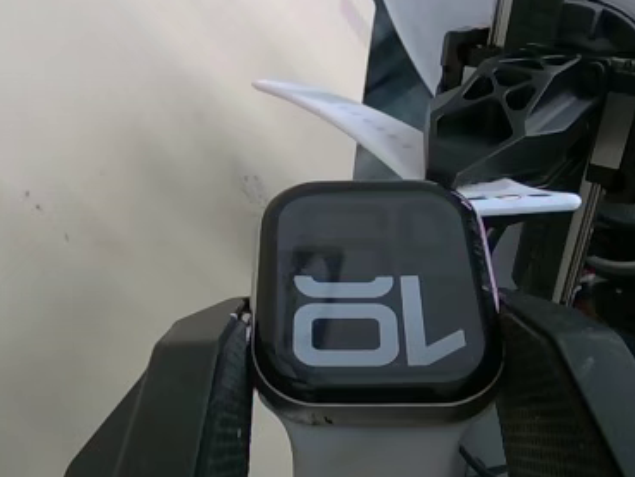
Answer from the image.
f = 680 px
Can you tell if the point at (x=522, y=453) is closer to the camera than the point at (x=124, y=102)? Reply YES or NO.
YES
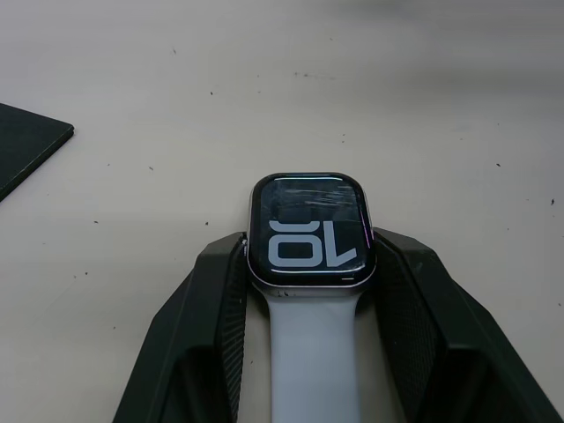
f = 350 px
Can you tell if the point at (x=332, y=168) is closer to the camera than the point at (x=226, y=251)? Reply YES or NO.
NO
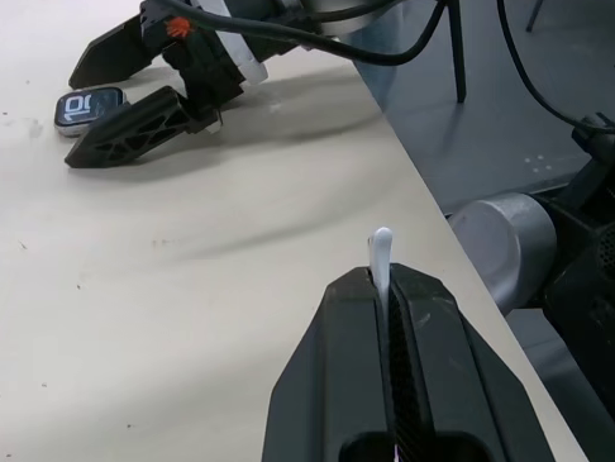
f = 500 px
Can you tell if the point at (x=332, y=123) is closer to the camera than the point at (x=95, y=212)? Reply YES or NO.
NO
